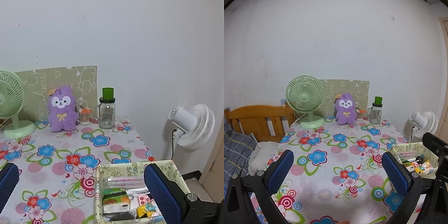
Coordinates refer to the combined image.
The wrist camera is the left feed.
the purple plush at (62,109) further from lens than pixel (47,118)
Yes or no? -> no
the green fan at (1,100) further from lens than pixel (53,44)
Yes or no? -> no
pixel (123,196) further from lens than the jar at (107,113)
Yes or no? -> no
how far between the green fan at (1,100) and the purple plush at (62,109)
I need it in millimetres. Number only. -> 277
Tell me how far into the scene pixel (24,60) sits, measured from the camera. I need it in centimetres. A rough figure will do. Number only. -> 65
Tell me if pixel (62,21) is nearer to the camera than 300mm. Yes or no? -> no
